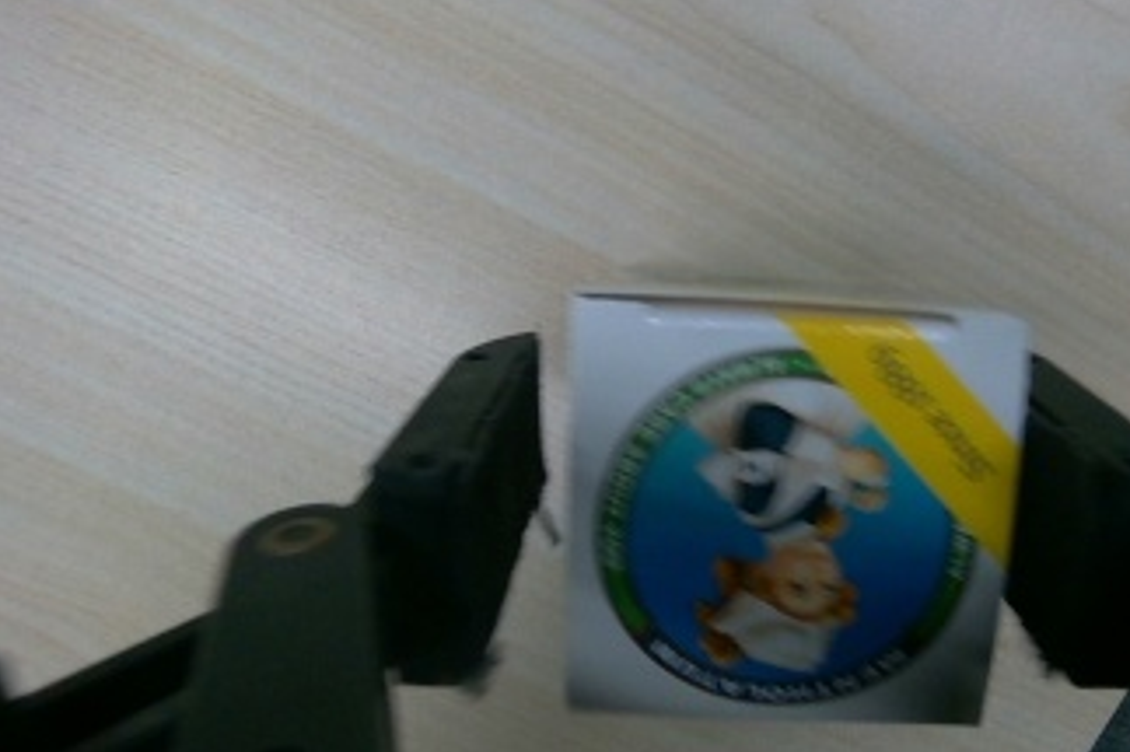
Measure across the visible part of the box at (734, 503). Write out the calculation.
Physical span: about 4.4 cm
Endpoints: (575, 498), (1012, 513)
Span in pixels = sqrt((1012 - 575)^2 + (513 - 498)^2) = 437 px
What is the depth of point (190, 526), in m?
0.15
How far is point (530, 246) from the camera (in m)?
0.14
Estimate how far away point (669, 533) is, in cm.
9.2
